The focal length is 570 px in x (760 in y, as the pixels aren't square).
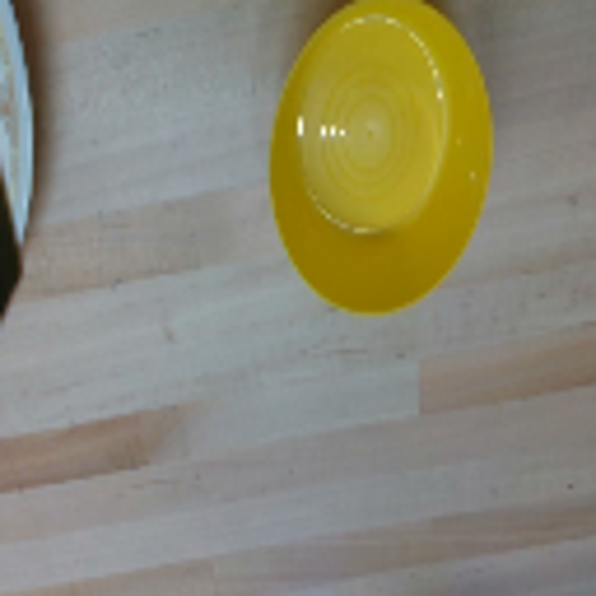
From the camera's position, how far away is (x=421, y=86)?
1.075 ft

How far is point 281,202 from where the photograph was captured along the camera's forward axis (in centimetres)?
32.1

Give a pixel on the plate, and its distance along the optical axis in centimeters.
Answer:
(11, 142), 32.3 centimeters

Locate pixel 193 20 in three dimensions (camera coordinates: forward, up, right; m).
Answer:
(0.313, 0.111, -0.057)

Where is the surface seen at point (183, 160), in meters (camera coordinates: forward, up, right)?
(0.338, 0.060, -0.067)

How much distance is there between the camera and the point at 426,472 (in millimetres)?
412

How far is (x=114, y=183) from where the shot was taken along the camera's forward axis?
1.124 ft

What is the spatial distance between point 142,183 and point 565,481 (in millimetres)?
330

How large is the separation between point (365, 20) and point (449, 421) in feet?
0.68

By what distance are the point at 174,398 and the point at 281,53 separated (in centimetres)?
18.5

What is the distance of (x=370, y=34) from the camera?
0.32 metres

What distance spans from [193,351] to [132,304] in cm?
4.5

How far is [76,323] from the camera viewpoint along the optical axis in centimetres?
37.4

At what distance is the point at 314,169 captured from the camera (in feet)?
1.12

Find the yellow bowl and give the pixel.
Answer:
(384, 155)

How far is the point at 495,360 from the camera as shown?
383mm
